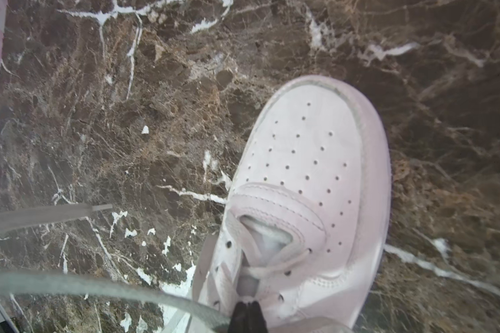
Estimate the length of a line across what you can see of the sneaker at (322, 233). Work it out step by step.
Physical size ≈ 8.8 cm
Endpoints: (224, 214), (383, 246)
Size in pixels = sqrt((383 - 224)^2 + (246 - 214)^2) = 162 px
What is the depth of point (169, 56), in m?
0.219
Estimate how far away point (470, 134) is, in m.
0.127
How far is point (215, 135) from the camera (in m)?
0.201
